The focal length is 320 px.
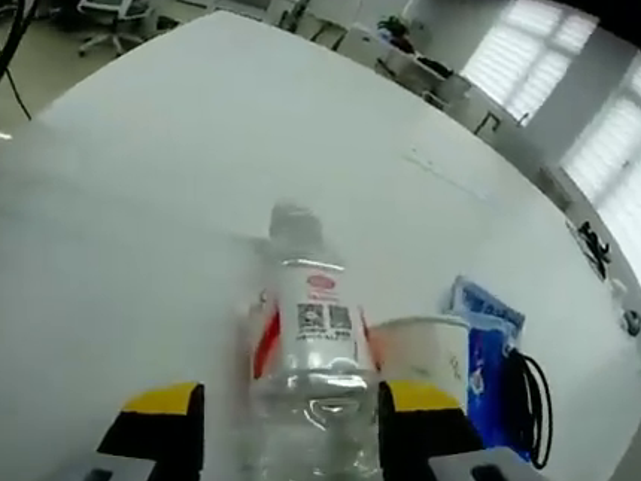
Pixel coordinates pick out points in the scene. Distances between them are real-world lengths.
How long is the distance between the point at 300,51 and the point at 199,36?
0.271 metres

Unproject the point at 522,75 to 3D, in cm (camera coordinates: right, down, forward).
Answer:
(249.5, -198.7, 285.9)

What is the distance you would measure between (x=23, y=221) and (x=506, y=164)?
132.9cm

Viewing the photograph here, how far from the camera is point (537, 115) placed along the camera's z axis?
2623 mm

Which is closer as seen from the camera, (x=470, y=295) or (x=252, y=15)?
(x=470, y=295)

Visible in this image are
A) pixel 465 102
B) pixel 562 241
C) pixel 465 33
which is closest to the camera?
pixel 562 241

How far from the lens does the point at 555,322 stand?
0.403 meters

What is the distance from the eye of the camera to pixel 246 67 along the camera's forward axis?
1.443 ft

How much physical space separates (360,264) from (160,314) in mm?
158

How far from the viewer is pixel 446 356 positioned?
13.9 centimetres

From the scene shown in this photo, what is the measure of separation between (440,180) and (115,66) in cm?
50.7

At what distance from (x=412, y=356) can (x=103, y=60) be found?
2652 millimetres

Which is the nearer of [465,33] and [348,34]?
[348,34]

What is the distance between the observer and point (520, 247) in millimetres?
512

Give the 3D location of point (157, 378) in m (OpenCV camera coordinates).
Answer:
(-0.079, 0.069, 0.129)

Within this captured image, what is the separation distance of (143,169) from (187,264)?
94 millimetres

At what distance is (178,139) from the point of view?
0.252 metres

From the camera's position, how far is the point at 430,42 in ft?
15.173

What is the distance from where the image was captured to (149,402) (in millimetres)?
81

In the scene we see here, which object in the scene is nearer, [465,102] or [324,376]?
[324,376]

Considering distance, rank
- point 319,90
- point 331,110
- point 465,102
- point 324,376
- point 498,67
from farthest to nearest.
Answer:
point 498,67, point 465,102, point 319,90, point 331,110, point 324,376

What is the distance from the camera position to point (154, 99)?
0.910 feet

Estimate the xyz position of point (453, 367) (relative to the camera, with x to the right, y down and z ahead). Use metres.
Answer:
(0.066, 0.061, 0.136)
